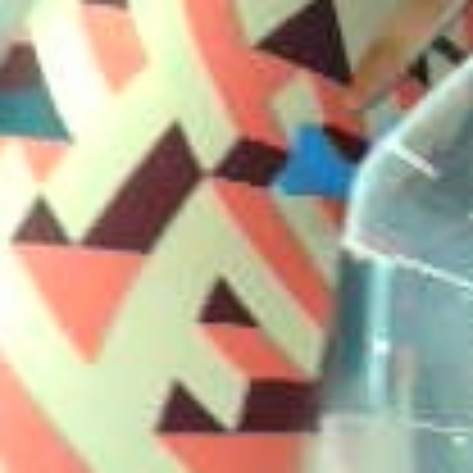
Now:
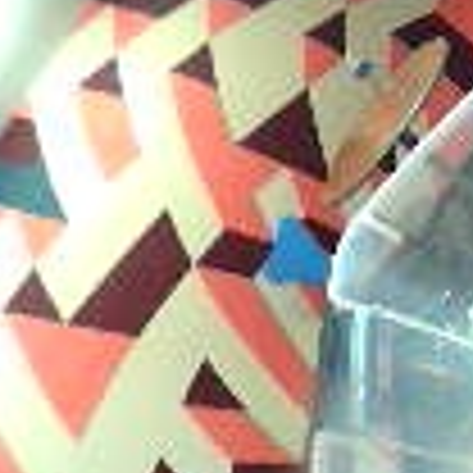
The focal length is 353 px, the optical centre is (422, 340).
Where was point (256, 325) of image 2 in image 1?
[272, 237]
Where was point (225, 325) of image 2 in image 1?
[239, 237]
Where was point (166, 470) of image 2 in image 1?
[179, 388]
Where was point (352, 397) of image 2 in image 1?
[367, 366]
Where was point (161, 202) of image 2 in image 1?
[171, 113]
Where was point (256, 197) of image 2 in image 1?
[273, 103]
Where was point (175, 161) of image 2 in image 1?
[185, 69]
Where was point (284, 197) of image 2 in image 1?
[302, 103]
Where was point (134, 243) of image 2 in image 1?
[144, 157]
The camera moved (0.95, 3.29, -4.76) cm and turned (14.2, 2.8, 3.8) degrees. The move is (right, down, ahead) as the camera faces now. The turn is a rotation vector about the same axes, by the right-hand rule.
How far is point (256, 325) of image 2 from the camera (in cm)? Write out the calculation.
Match in image 1: (272, 237)
Lens distortion: too large to triangulate
Estimated depth ≈ 177.5 cm
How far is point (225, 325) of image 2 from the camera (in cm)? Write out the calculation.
Match in image 1: (239, 237)
Lens distortion: too large to triangulate
Estimated depth ≈ 162.6 cm
